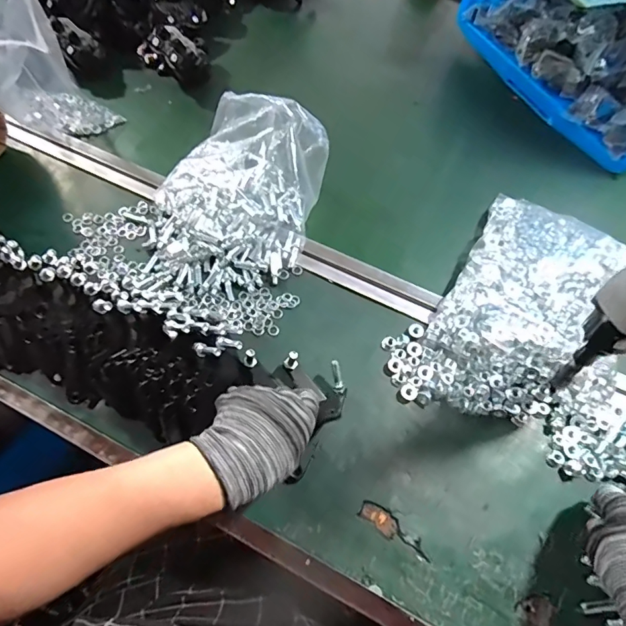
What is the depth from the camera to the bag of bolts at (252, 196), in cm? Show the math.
Edges: (276, 96), (276, 278)
Real span across the line of sight ≈ 21.9 cm
Span in pixels = 278 - 96 = 182 px
Focal length ≈ 460 px
Depth = focal length * real span / span in pixels = 460 * 21.9 / 182 = 55.4 cm
